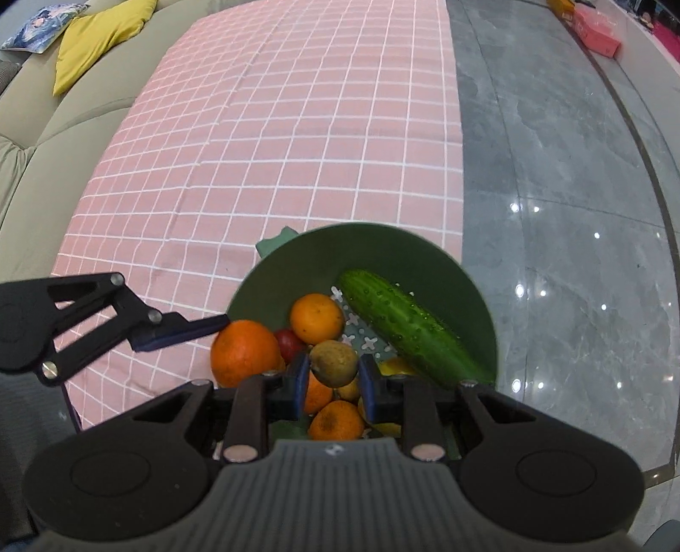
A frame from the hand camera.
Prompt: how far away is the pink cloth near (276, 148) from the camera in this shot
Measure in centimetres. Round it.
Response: 36 cm

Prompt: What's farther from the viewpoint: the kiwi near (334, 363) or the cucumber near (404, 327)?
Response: the cucumber

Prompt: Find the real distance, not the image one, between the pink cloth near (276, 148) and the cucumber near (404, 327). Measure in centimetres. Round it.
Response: 27 cm

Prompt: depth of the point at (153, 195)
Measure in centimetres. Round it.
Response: 38 cm

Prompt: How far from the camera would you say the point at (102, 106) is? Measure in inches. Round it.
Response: 22 in

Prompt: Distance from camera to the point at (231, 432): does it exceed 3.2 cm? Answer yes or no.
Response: yes

